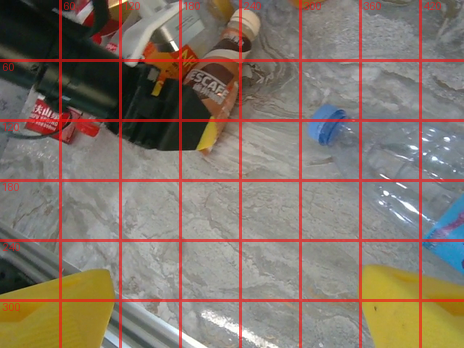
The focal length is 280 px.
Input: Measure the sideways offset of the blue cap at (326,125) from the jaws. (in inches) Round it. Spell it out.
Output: right: three inches
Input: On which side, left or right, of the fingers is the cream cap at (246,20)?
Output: right
